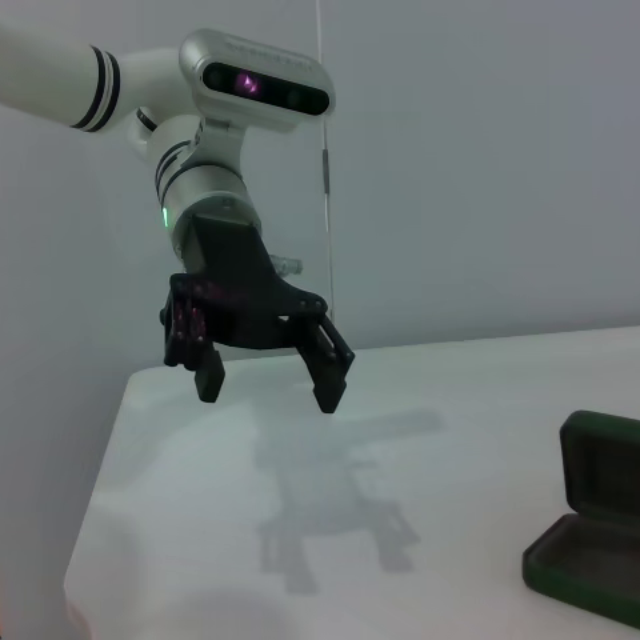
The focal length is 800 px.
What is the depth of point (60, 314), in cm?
84.7
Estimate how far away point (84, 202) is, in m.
0.813
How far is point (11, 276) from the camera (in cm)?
83.2
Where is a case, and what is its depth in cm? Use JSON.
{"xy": [604, 560], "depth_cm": 43.9}
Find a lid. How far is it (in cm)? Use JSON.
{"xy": [619, 460], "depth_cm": 44.7}
